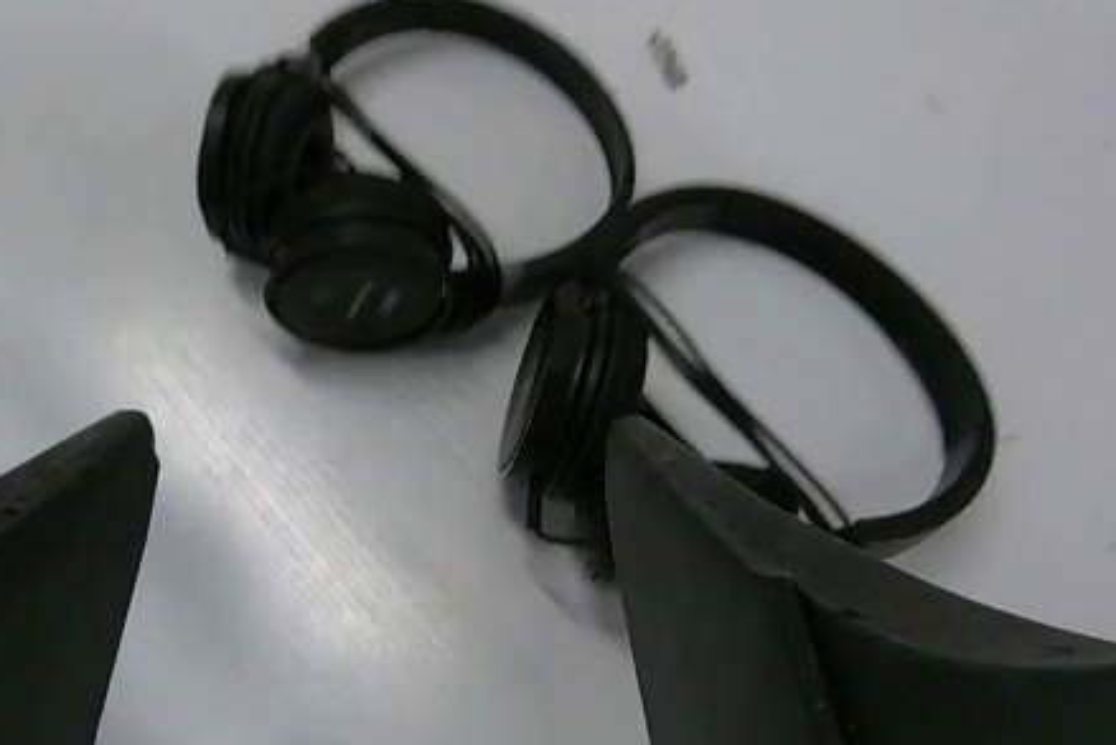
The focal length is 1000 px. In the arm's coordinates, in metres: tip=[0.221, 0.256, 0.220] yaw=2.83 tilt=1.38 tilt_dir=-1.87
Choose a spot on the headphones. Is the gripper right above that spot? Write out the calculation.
Headphones: at (359, 247)
Where the gripper would land: (420, 668)
Offset right in the image ≈ -0.017 m
Offset up in the image ≈ 0.119 m
Image right, in the arm's axes = (cos(yaw), sin(yaw)) = (cos(2.83), sin(2.83)) = (-0.952, 0.307)
Image up, in the arm's axes = (-sin(yaw), cos(yaw)) = (-0.307, -0.952)
Move = offset right × image right + offset up × image up = -0.017 × (-0.952, 0.307) + 0.119 × (-0.307, -0.952) = (-0.020, -0.119) m
Target = tip + move = (0.221, 0.256) + (-0.020, -0.119) = (0.201, 0.137) m
Length of the move = √((-0.020)² + (-0.119)²) = 0.121 m
Lined up (within 0.02 m)? 0.121 ≥ 0.02, so no
